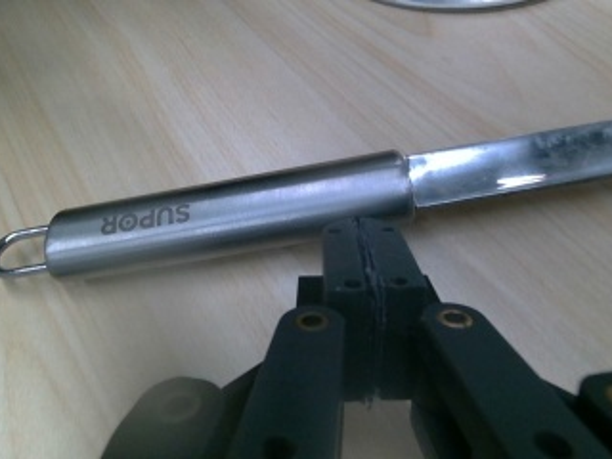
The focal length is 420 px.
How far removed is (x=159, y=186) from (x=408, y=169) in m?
0.082

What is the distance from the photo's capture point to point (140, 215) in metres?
0.115

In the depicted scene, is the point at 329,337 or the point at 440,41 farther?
the point at 440,41

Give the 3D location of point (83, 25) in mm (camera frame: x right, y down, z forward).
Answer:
(-95, -87, 180)

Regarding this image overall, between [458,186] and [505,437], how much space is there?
0.248 feet

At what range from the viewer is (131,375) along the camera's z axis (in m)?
0.112

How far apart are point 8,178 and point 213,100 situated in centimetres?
7.6

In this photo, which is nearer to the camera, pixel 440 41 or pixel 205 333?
pixel 205 333

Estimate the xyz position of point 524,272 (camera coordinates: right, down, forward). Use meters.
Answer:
(0.059, 0.012, 0.109)

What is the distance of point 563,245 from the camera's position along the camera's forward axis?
111 millimetres

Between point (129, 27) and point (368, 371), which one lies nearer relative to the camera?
point (368, 371)

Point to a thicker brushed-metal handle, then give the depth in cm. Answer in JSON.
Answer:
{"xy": [232, 213], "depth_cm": 11.2}

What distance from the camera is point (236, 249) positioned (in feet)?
0.381

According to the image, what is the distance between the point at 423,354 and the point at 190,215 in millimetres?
72

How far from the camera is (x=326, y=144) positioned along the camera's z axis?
0.136m

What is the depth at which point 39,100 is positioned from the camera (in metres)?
0.164

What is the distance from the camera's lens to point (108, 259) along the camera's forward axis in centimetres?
11.5

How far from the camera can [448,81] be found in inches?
5.54
